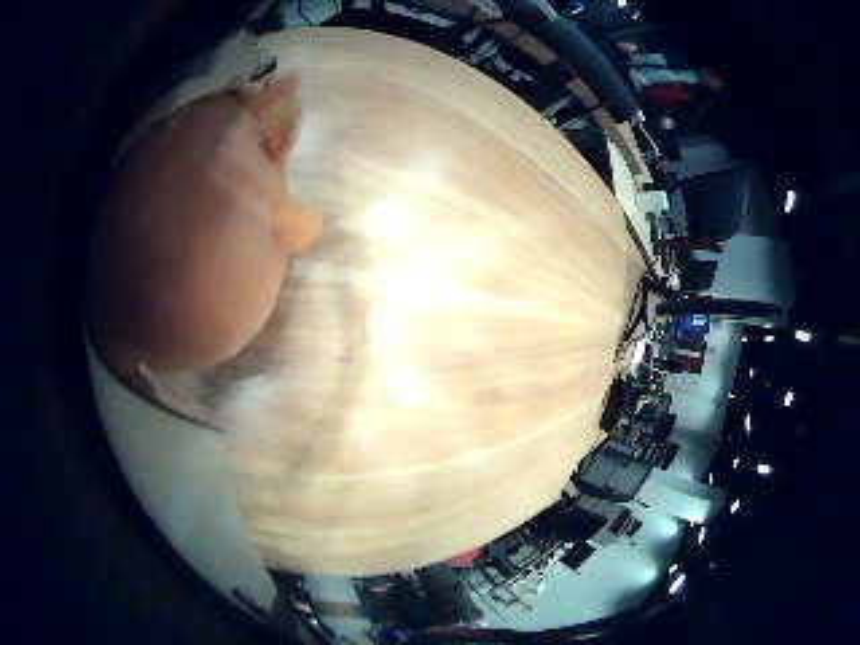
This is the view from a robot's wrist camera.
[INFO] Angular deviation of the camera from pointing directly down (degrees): 25
